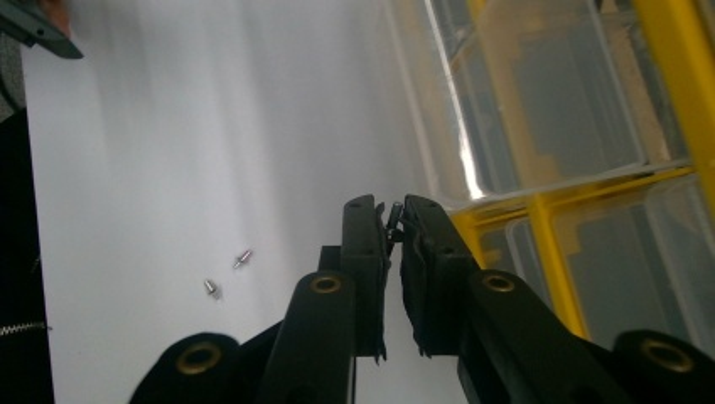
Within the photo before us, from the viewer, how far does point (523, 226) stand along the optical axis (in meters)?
0.22

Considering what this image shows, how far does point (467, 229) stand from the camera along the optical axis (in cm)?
29.7

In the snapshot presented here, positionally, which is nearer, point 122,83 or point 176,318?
point 176,318

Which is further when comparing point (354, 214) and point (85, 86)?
point (85, 86)

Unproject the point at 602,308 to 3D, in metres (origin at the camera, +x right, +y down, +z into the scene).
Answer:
(0.125, 0.055, 0.185)

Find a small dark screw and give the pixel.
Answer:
[393, 217]

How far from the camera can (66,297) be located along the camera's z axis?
268 mm

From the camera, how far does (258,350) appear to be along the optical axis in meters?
0.06

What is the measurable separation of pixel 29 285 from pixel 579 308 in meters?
0.41

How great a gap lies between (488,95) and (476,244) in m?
0.12

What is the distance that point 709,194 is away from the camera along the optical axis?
123mm

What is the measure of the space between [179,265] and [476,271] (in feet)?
0.88

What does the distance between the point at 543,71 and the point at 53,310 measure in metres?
0.36

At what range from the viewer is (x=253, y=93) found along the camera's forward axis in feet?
1.04

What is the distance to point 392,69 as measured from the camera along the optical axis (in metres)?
0.34

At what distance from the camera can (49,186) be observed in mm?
279

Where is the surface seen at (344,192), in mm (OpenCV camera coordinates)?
(-10, -8, 314)

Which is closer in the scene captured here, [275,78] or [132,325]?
[132,325]
